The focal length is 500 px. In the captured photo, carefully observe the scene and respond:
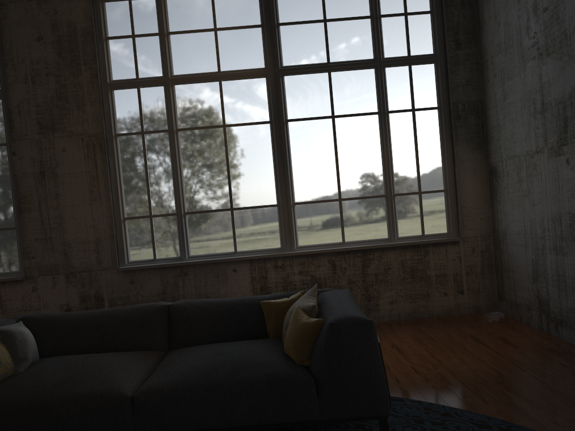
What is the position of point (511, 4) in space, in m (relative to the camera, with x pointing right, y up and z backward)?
(2.36, 2.23, -5.39)

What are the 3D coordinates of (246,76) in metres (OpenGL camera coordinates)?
(-0.51, 1.72, -6.27)

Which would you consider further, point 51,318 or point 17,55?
point 17,55

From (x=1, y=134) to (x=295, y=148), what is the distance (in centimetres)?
362

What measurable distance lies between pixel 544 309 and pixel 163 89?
501 cm

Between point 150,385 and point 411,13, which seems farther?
point 411,13

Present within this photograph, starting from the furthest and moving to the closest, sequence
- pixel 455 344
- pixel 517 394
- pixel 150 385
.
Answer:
pixel 455 344 > pixel 517 394 > pixel 150 385

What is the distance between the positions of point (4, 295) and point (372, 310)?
4.53 metres

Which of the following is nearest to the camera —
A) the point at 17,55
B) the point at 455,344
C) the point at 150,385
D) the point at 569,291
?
the point at 150,385

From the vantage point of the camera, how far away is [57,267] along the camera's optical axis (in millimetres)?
6163

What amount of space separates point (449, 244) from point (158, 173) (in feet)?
12.2

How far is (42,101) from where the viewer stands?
6155 millimetres

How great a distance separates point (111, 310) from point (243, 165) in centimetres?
289

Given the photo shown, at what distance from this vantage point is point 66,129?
6.16 metres

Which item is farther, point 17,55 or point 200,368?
point 17,55

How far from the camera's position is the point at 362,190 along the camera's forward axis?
249 inches

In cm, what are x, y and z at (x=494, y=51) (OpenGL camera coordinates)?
(239, 189, -587)

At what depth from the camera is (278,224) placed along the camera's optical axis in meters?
6.29

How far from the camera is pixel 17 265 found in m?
6.22

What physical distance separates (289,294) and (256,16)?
3930 mm

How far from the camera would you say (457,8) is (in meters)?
6.26

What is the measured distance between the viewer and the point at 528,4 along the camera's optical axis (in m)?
5.06

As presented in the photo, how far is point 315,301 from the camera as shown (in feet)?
11.3
